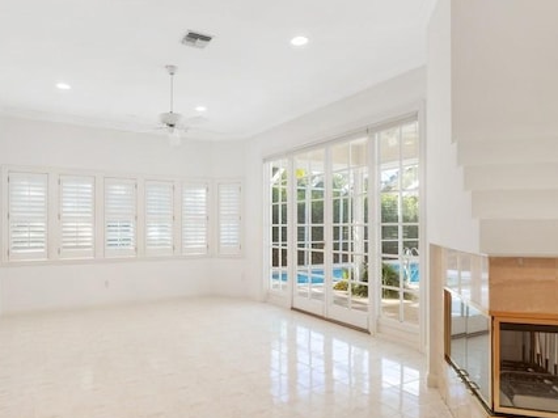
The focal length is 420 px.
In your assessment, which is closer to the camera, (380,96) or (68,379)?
(68,379)

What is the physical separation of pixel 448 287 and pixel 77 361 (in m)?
3.43

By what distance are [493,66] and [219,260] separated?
573 centimetres

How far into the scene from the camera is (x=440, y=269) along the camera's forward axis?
3.45 meters

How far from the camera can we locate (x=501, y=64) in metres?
2.74

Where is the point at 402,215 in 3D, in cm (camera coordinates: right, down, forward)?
(136, 8, 481)

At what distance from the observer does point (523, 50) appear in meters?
2.72

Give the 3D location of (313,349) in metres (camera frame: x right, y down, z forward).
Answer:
(0.36, 1.51, 4.49)

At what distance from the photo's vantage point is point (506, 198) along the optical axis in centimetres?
236

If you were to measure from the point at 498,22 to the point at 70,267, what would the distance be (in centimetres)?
613

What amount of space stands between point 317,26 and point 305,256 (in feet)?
11.2

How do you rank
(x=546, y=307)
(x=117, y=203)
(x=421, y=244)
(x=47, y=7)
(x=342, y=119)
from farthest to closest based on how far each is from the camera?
1. (x=117, y=203)
2. (x=342, y=119)
3. (x=421, y=244)
4. (x=47, y=7)
5. (x=546, y=307)

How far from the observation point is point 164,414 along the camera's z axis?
9.38ft

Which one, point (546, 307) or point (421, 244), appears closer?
point (546, 307)

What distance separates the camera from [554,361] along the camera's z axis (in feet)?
7.93

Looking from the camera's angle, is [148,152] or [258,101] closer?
[258,101]

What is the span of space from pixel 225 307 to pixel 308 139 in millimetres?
2898

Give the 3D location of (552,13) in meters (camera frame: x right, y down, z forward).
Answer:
(1.61, -1.16, 2.71)

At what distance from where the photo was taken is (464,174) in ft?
8.19

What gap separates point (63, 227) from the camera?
6.21 m

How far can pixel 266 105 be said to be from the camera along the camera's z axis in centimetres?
607

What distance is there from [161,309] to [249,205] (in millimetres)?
2382

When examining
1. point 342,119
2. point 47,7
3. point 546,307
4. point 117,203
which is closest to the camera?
point 546,307
